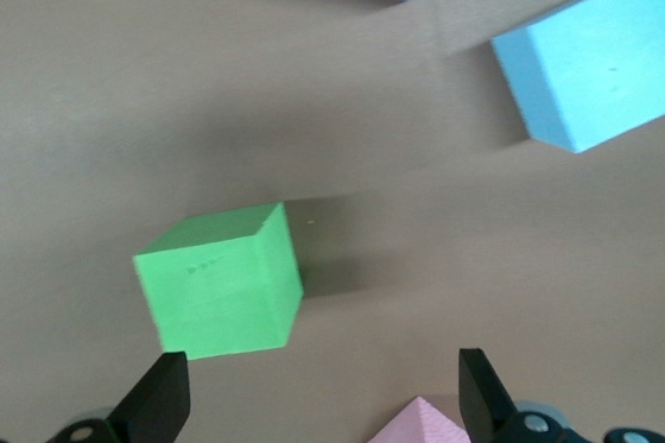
**If this photo were flipped horizontally, which side of the partly hidden light blue cube @ x=603, y=64 would the green block @ x=221, y=283 appear on, left or right?**
right

**Were the photo printed and hung upside down on a wall, which of the partly hidden light blue cube @ x=603, y=64 or the green block @ x=221, y=283 would be seen nearer the ceiling?**
the green block

**Does nudging the green block @ x=221, y=283 on its left side, as the camera sees it, move it farther or closer, relative to the partly hidden light blue cube @ x=603, y=64?**
closer

**In a NumPy image array indexed as img[row, col] with row 0 at the top, is the row index of the partly hidden light blue cube @ x=603, y=64 smaller than that of the green block @ x=221, y=283?**
yes

